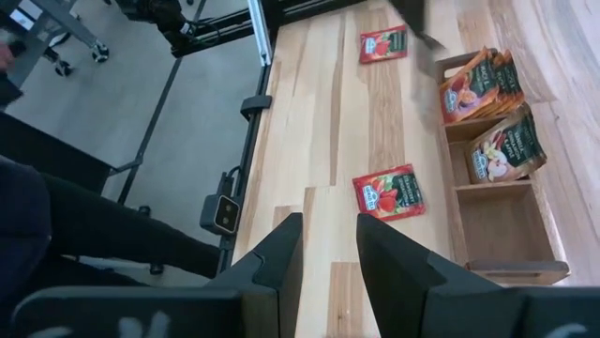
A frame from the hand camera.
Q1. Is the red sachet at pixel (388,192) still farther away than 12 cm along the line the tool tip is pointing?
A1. yes

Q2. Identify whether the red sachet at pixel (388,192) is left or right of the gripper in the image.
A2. right

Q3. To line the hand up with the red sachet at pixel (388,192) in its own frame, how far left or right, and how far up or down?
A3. right by 9.5 cm, down by 9.9 cm

